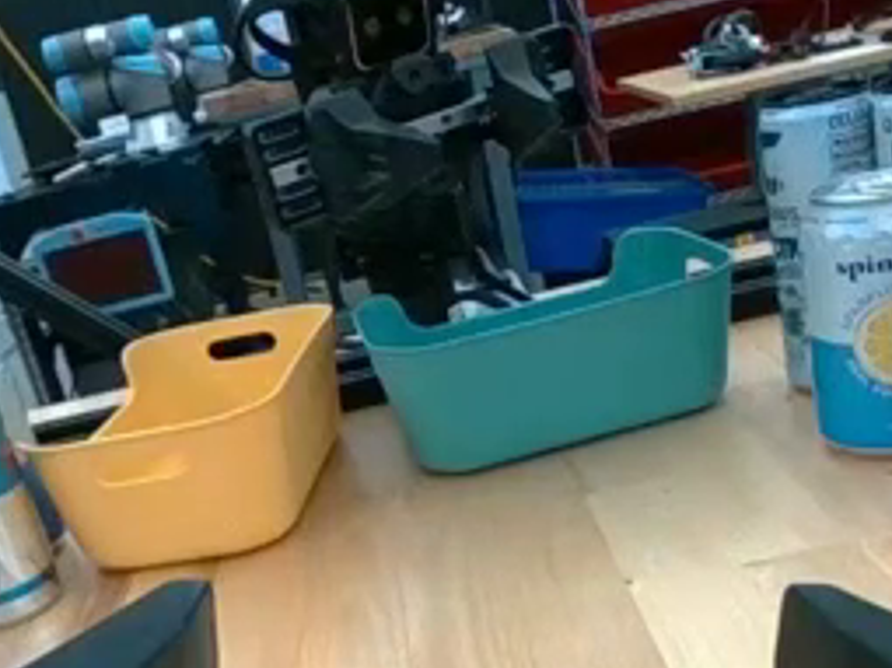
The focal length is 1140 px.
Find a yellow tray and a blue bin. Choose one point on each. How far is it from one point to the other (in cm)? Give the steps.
Yellow tray: pixel (187, 487), depth ≈ 56.4 cm
Blue bin: pixel (519, 382), depth ≈ 59.8 cm
Offset across the image ≈ 17.7 cm
Depth offset = 59.8 − 56.4 = 3.4 cm
Straight-line distance = √(offset across the image² + depth offset²) = √(17.7² + 3.4²) = 18.0 cm
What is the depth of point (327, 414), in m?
0.667
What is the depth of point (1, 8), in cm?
400.2
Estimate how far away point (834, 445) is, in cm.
55.0
